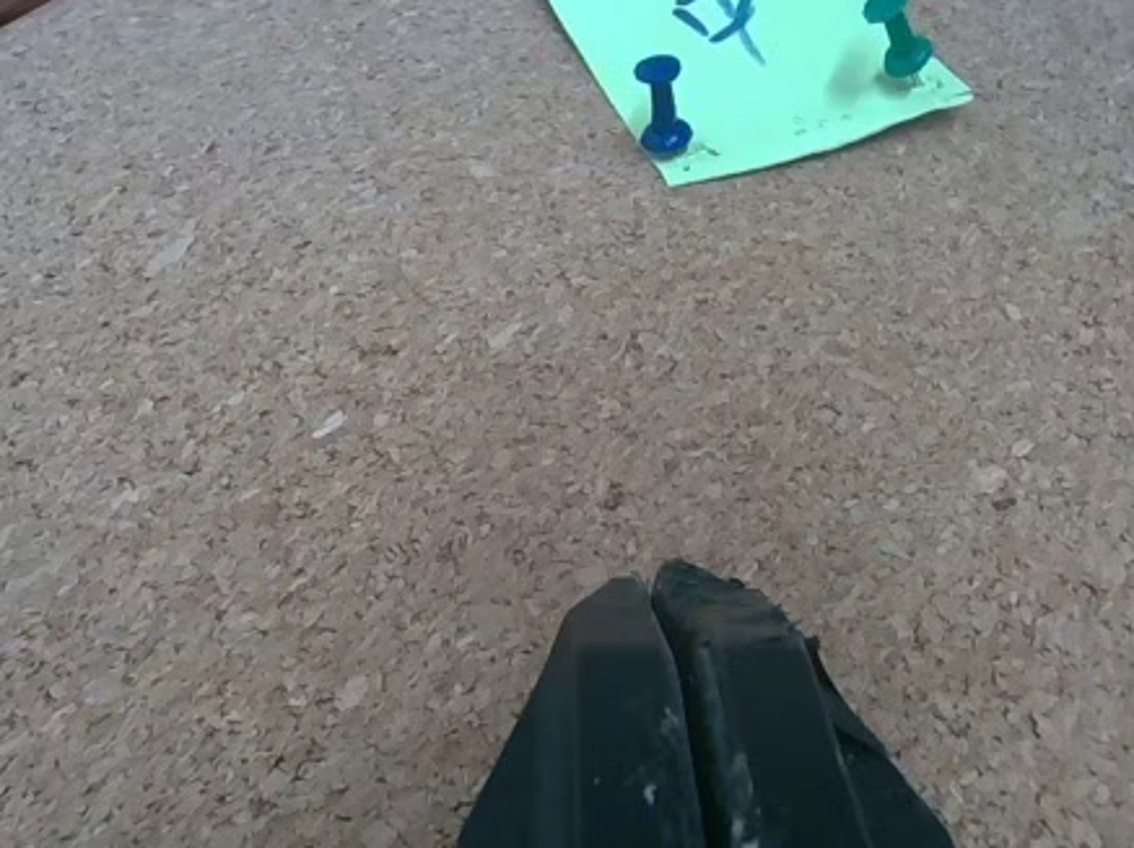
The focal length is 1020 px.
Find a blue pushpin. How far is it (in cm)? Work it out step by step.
Location: (660, 105)
Edges: (657, 55), (668, 155)
Size in the image = sqrt((668 - 657)^2 + (155 - 55)^2) = 101 px
Physical size: about 1.4 cm
Distance from the camera = focal length * physical size / size in the image = 1020 * 1.4 / 101 = 14.1 cm
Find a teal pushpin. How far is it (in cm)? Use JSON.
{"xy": [896, 32], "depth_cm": 16.5}
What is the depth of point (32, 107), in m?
0.163
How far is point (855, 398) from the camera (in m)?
0.125
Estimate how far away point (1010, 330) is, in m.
0.133
